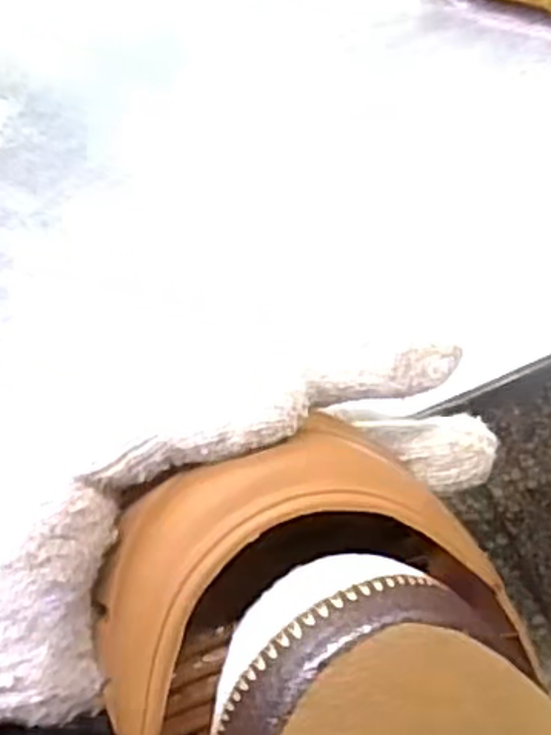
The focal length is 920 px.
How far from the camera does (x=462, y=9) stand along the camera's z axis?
1.097 ft

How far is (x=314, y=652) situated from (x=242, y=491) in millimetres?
42

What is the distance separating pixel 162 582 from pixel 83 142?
17.1cm

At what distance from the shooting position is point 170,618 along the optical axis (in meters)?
0.214

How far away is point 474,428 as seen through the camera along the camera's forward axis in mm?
277

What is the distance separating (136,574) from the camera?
0.223 meters

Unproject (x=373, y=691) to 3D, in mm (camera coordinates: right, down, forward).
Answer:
(22, 73, 200)

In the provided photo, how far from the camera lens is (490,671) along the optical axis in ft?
0.708

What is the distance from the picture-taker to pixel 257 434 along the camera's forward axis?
0.220 m

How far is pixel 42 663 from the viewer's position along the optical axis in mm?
231

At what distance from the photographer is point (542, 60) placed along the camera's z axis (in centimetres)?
32.8

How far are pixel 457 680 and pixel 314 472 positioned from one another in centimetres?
6.0

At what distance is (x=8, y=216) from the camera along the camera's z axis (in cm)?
31.8

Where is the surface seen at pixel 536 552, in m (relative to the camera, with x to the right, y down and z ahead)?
(0.288, 0.205, 0.984)

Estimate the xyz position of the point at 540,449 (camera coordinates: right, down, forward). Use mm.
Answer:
(299, 93, 1013)
